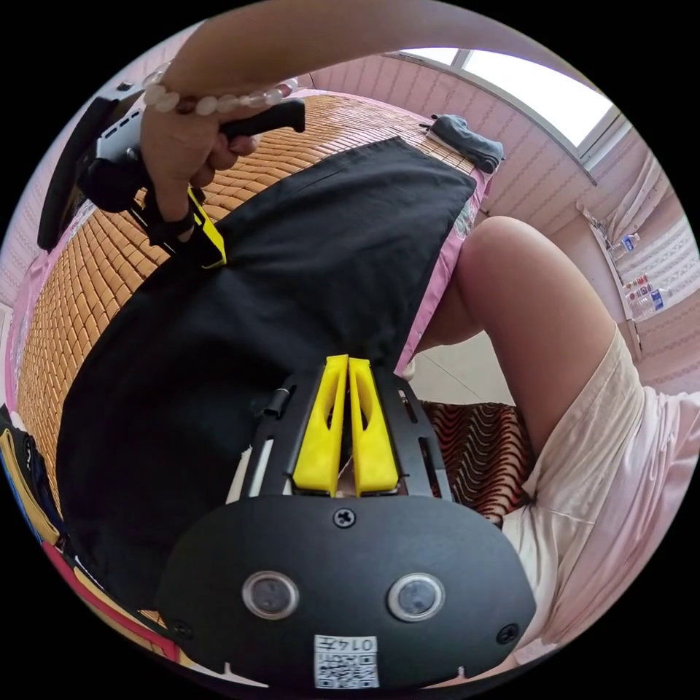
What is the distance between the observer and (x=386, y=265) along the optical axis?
0.733 ft

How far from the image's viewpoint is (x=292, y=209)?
0.223 m

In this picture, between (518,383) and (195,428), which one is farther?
(518,383)

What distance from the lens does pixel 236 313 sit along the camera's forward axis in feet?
0.596

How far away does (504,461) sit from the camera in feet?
0.733

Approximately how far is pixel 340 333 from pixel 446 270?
0.754 feet

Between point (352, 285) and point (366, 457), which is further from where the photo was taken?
point (352, 285)

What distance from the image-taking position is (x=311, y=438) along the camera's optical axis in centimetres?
7.4

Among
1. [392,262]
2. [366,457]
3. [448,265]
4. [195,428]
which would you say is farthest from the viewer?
[448,265]

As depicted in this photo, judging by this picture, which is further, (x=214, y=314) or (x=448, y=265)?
(x=448, y=265)

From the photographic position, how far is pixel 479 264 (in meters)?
0.280

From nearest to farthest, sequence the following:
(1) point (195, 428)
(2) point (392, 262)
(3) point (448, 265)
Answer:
(1) point (195, 428) → (2) point (392, 262) → (3) point (448, 265)

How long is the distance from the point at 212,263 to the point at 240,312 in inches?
3.07

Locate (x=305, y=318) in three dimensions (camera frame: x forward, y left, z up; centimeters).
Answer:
(19.3, 4.5, 3.7)

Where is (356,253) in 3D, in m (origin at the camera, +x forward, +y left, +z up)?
(0.218, -0.005, 0.118)

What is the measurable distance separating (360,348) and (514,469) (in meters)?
0.286

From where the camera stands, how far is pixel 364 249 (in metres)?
0.221

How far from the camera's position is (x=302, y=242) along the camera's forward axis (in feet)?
0.701

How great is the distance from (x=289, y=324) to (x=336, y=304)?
5.0 cm

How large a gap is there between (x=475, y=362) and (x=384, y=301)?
990 mm

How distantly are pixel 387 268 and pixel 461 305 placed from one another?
209mm

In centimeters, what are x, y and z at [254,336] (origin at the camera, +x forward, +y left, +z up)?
(17.9, 9.1, 1.9)

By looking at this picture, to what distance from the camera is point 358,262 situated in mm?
216
